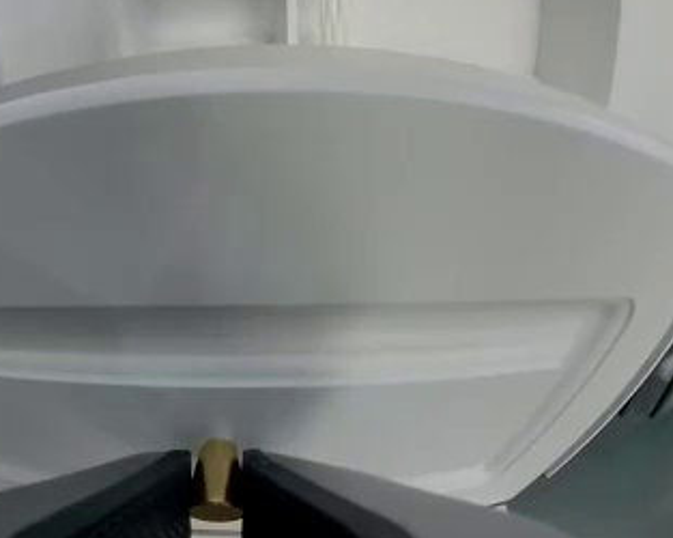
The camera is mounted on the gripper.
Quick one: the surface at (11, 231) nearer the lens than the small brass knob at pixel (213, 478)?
Yes.
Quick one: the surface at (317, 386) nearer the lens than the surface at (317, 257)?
No.
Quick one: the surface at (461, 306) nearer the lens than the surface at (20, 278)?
No.
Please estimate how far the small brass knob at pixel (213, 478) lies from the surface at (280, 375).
~4.4 cm.
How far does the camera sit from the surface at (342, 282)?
~8.4 cm.
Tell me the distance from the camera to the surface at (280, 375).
~9.7 cm.
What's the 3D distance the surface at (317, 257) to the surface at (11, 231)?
~8.1 cm.
